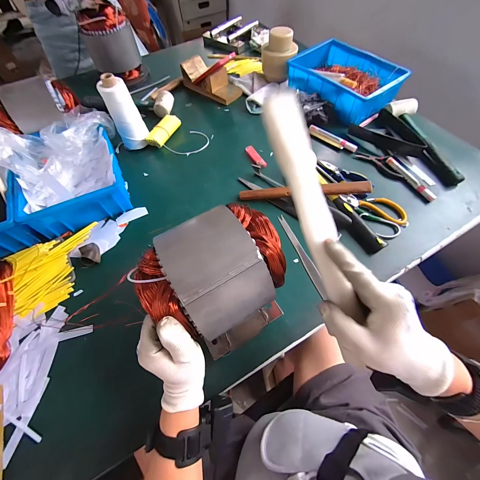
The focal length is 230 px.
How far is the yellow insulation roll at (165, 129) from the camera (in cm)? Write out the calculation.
Opposite edges: (175, 116), (150, 145)
True size ≈ 11.0 cm
Size in the image = √((175 - 150)² + (145 - 116)²) = 38 px
Distance from the camera = focal length · true size / size in the image = 230 · 11.0 / 38 = 66.6 cm
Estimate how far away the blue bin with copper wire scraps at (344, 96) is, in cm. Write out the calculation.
Opposite edges: (299, 52), (383, 108)
True size ≈ 30.3 cm
Size in the image = √((383 - 299)² + (108 - 52)²) = 101 px
Distance from the camera = focal length · true size / size in the image = 230 · 30.3 / 101 = 69.0 cm
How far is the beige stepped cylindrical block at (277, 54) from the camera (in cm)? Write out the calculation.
Opposite edges: (289, 27), (267, 81)
True size ≈ 18.3 cm
Size in the image = √((289 - 267)² + (81 - 27)²) = 58 px
Distance from the camera = focal length · true size / size in the image = 230 · 18.3 / 58 = 72.6 cm
